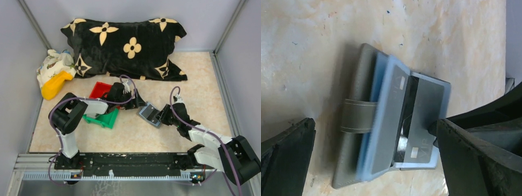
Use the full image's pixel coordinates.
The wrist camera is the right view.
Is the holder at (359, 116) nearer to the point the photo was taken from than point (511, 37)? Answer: Yes.
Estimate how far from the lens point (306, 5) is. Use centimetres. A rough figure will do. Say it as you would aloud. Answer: Fourteen centimetres.
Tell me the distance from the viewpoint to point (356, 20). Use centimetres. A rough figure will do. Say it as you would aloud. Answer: Seventeen centimetres.
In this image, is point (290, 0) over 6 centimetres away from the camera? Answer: Yes.
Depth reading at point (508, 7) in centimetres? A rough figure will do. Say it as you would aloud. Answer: Fifty-six centimetres.
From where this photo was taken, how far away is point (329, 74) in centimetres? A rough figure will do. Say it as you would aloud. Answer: Sixteen centimetres.
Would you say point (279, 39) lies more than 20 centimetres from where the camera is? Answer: No.
